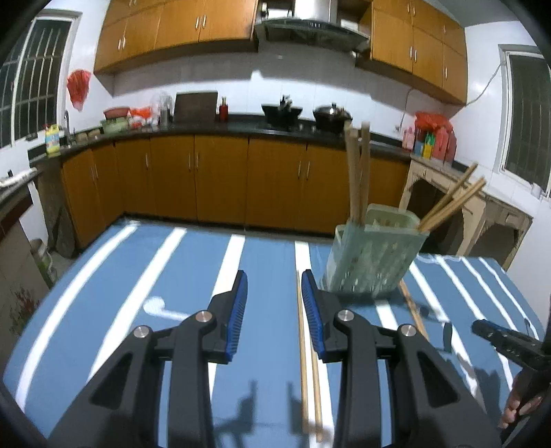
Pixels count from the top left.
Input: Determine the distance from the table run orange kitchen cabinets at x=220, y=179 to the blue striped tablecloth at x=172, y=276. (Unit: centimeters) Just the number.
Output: 119.8
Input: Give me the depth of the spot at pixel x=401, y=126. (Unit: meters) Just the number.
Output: 1.654
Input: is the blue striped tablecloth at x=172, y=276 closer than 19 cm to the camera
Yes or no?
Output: No
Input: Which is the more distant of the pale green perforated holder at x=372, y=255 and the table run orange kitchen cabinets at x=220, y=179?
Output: table run orange kitchen cabinets
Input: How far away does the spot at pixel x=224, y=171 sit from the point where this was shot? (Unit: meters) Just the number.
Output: 1.397
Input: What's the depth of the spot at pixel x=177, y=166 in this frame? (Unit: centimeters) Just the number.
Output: 137.4
